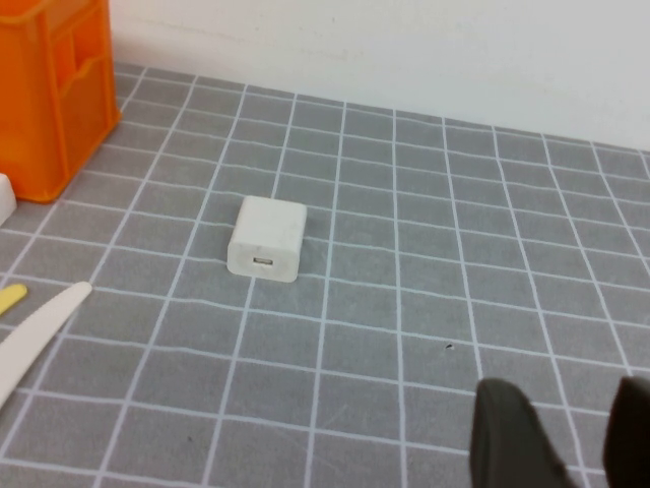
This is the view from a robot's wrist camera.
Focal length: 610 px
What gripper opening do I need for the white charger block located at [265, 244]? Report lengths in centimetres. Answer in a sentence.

To fit around the white charger block located at [265, 244], the fingers should spread 4.4 centimetres.

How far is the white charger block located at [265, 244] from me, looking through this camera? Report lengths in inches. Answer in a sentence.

Relative to the camera, the white charger block located at [265, 244] sits at a depth of 15.2 inches.

